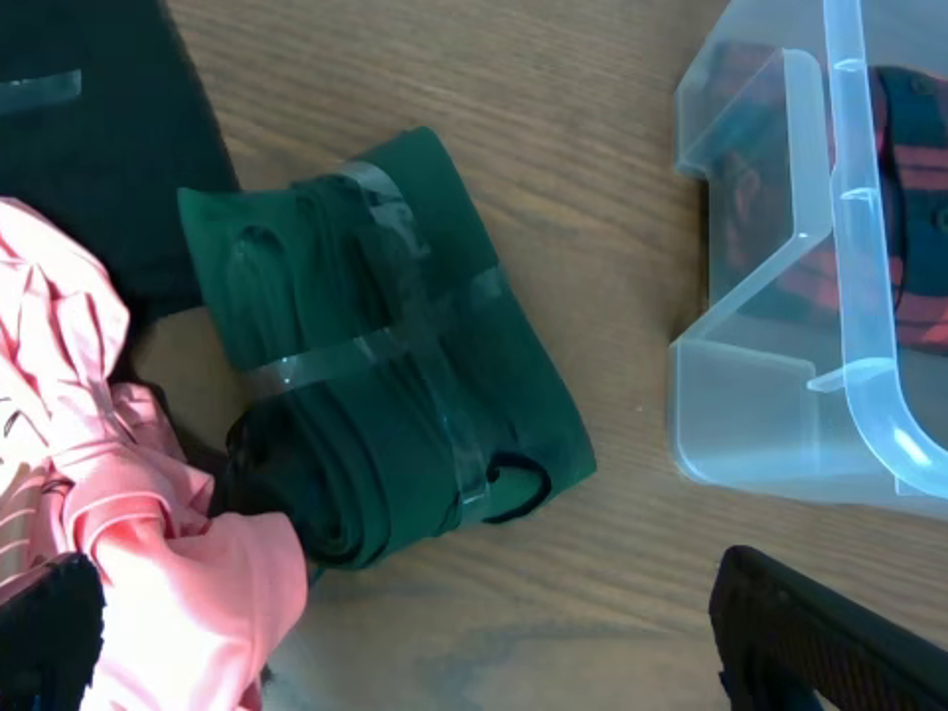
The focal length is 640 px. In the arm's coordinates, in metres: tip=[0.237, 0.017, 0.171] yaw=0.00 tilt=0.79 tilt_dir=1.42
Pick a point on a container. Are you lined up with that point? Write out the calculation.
Container: at (834, 413)
Going straight down, the gripper lands at: (327, 576)
Error right in the image ≈ 0.145 m
Error up in the image ≈ 0.048 m
Image right, in the arm's axes = (cos(yaw), sin(yaw)) = (cos(0.00), sin(0.00)) = (1.000, 0.000)
Image up, in the arm's axes = (-sin(yaw), cos(yaw)) = (0.000, 1.000)
Move = error right × image right + error up × image up = 0.145 × (1.000, 0.000) + 0.048 × (0.000, 1.000) = (0.145, 0.048) m
New position = tip + move = (0.237, 0.017) + (0.145, 0.048) = (0.382, 0.065) m
Distance to move = √(0.145² + 0.048²) = 0.153 m
Lined up (within 0.02 m)? 0.153 ≥ 0.02, so no
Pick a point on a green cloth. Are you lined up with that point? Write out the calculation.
Green cloth: at (307, 273)
Going straight down, the gripper lands at: (327, 576)
Error right in the image ≈ -0.014 m
Error up in the image ≈ 0.109 m
Image right, in the arm's axes = (cos(yaw), sin(yaw)) = (cos(0.00), sin(0.00)) = (1.000, 0.000)
Image up, in the arm's axes = (-sin(yaw), cos(yaw)) = (0.000, 1.000)
Move = error right × image right + error up × image up = -0.014 × (1.000, 0.000) + 0.109 × (0.000, 1.000) = (-0.014, 0.109) m
New position = tip + move = (0.237, 0.017) + (-0.014, 0.109) = (0.223, 0.126) m
Distance to move = √((-0.014)² + 0.109²) = 0.110 m
Lined up (within 0.02 m)? 0.110 ≥ 0.02, so no
